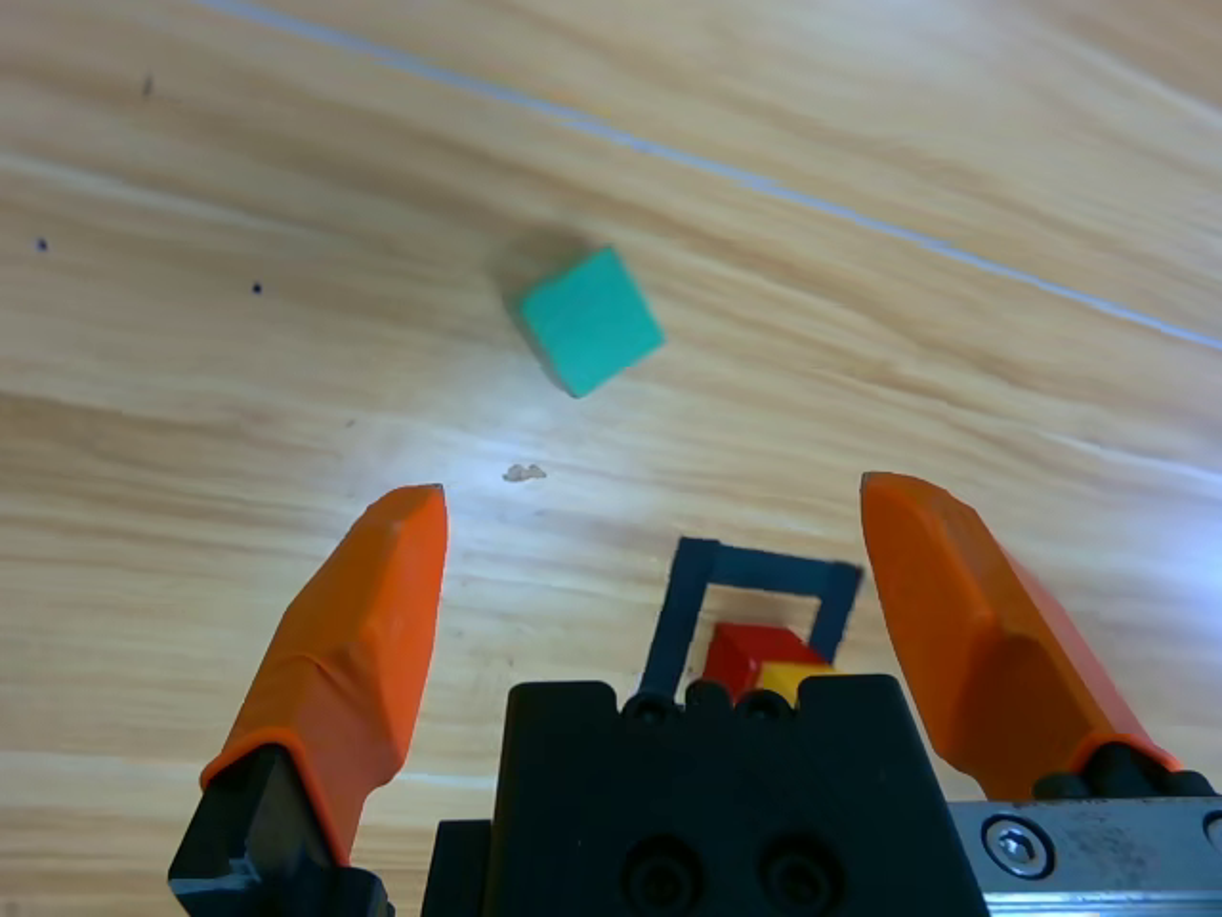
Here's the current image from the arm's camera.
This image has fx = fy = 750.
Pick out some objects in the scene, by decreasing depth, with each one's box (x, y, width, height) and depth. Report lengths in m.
1. dark blue square frame: [640, 537, 223, 160]; 0.346 m
2. red block: [703, 623, 124, 78]; 0.335 m
3. green cube: [521, 248, 143, 149]; 0.264 m

